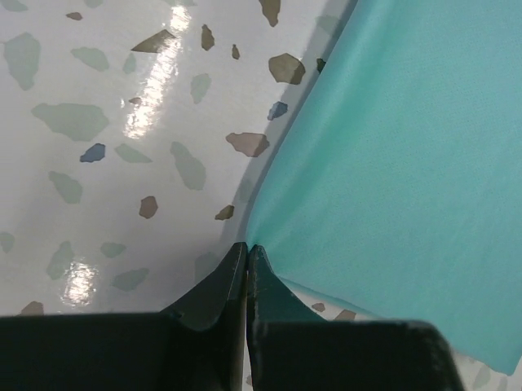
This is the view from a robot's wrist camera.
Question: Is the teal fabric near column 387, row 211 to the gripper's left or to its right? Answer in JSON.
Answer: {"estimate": "right"}

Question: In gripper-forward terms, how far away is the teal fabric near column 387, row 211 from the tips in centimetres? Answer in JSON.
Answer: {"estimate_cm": 3.0}

